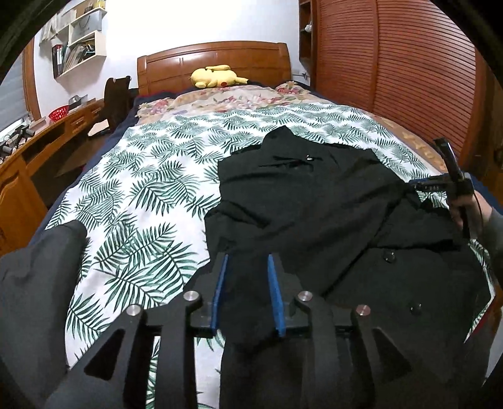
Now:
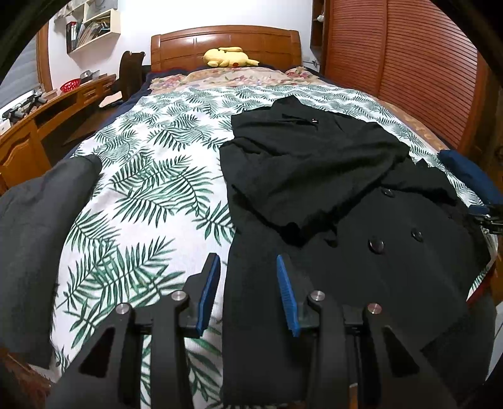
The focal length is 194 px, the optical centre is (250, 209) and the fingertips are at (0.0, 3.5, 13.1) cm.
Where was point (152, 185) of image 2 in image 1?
[138, 263]
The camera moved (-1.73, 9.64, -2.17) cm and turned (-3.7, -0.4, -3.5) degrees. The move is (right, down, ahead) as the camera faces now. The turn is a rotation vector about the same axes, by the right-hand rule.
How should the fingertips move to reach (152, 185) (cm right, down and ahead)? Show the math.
Same point in image 1: (138, 263)
Lens distortion: too large to triangulate
Estimated depth ≈ 28.4 cm
Right of the camera ≈ -15.8 cm
Down from the camera ≈ -3.9 cm
From the fingertips = (right, down, depth) - fingertips = (-15.8, -3.9, 28.4) - (0.0, 3.5, 13.1) = (-15.8, -7.4, 15.3) cm
Is that point where the fingertips would close? no
